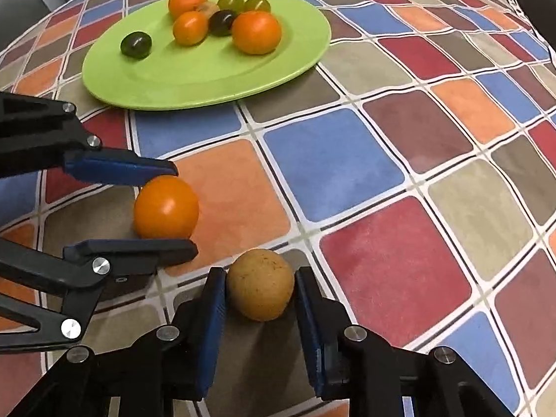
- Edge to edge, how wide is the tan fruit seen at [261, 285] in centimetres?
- 2.5cm
